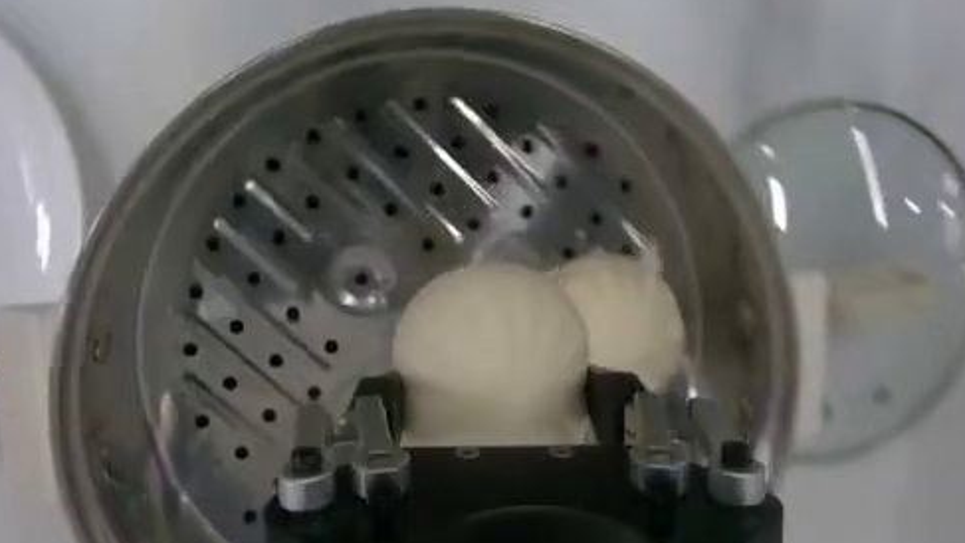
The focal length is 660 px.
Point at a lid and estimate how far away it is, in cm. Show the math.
Position in the image: (862, 187)
Endpoints: (844, 102), (907, 425)
Apparent span = √((907 − 844)² + (425 − 102)²) = 329 px
Real span ≈ 27.5 cm
Depth = focal length × real span ÷ apparent span = 660 × 27.5 ÷ 329 = 55.2 cm
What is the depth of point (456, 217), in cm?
32.1
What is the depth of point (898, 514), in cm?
56.1
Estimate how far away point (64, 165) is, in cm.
40.1
